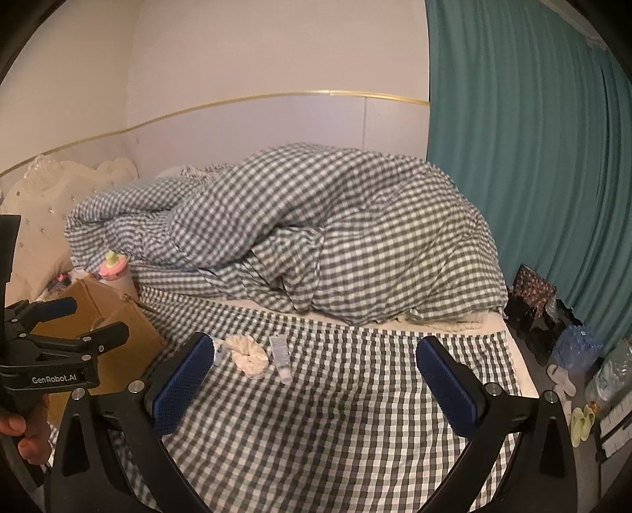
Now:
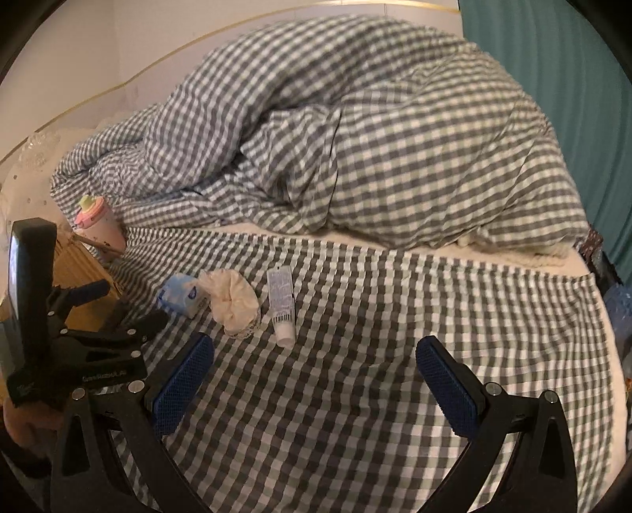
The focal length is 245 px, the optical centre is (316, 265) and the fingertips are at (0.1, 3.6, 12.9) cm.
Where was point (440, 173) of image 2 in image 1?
[382, 279]
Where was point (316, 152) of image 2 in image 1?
[307, 264]
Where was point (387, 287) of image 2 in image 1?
[347, 349]
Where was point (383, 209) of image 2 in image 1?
[346, 302]
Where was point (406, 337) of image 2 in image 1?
[359, 377]
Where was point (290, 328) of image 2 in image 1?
[289, 372]
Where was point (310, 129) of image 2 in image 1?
[304, 249]
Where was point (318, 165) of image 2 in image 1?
[308, 272]
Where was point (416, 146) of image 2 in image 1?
[369, 264]
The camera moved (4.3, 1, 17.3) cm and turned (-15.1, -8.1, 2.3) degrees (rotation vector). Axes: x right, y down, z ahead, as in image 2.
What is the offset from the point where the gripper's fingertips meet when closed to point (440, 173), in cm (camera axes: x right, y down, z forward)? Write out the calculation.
Match in image 1: (382, 279)
Lens distortion: too large to triangulate
Estimated depth ~ 22.7 cm
Right of the camera ~ 13.4 cm
Down from the camera ~ -10.0 cm
From the fingertips = (right, down, depth) - fingertips = (13.4, -10.0, 22.7) - (0.1, 3.6, 12.9) = (13.3, -13.6, 9.8) cm
Between the fingers? no
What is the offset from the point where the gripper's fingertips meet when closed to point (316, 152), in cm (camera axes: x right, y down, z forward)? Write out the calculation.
Match in image 1: (307, 264)
Lens distortion: too large to triangulate
Estimated depth ~ 25.8 cm
Right of the camera ~ -0.1 cm
Down from the camera ~ -12.8 cm
From the fingertips = (right, down, depth) - fingertips = (-0.1, -12.8, 25.8) - (0.1, 3.6, 12.9) = (-0.2, -16.4, 12.9) cm
Between the fingers? no
